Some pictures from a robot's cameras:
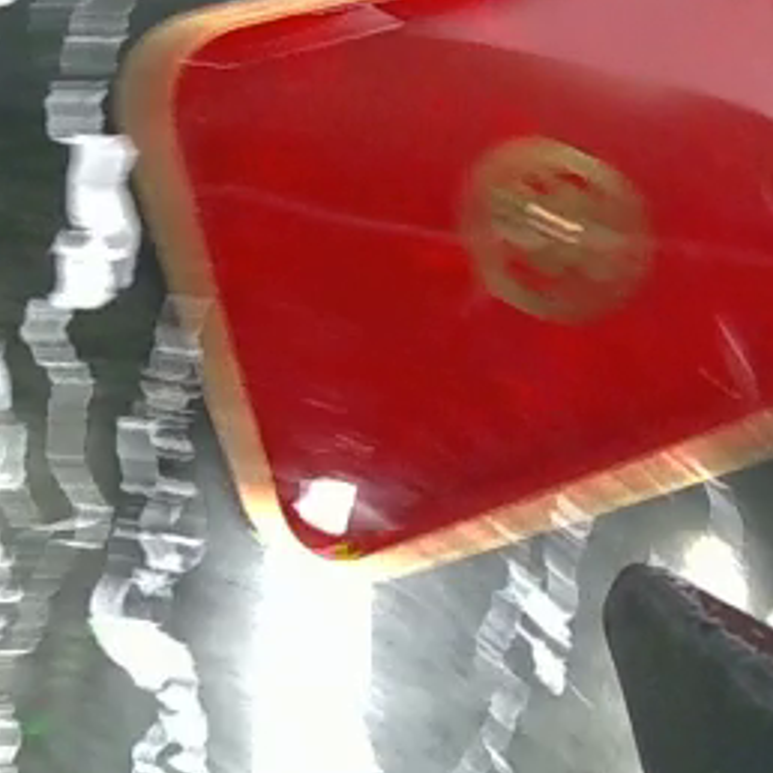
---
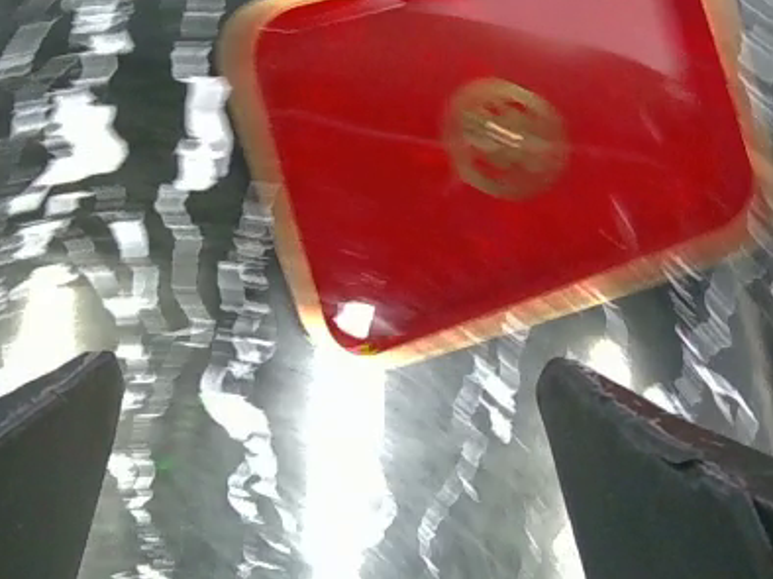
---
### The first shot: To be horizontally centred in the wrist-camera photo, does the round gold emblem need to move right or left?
left

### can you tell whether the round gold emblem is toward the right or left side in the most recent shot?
right

